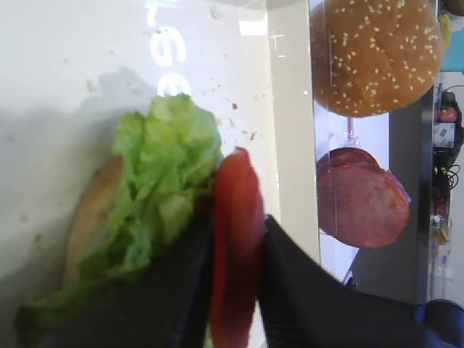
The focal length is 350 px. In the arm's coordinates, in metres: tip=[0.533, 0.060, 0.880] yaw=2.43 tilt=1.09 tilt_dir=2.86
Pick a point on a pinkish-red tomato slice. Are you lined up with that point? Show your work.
Pinkish-red tomato slice: at (235, 240)
Spot straight below the gripper: (149, 228)
Error right in the image ≈ -0.020 m, ignoring height (the point only appears right of the landing spot because of the viewpoint)
Error up in the image ≈ 0.005 m, ignoring height (the point only appears below the landing spot because of the viewpoint)
Image right, in the arm's axes = (cos(yaw), sin(yaw)) = (cos(2.43), sin(2.43)) = (-0.757, 0.653)
Image up, in the arm's axes = (-sin(yaw), cos(yaw)) = (-0.653, -0.757)
Move = error right × image right + error up × image up = -0.020 × (-0.757, 0.653) + 0.005 × (-0.653, -0.757) = (0.012, -0.017) m
Goal = tip + move = (0.533, 0.060) + (0.012, -0.017) = (0.545, 0.043) m
Distance to move = √(0.012² + (-0.017)²) = 0.021 m
Lined up (within 0.02 m)? 0.021 ≥ 0.02, so no
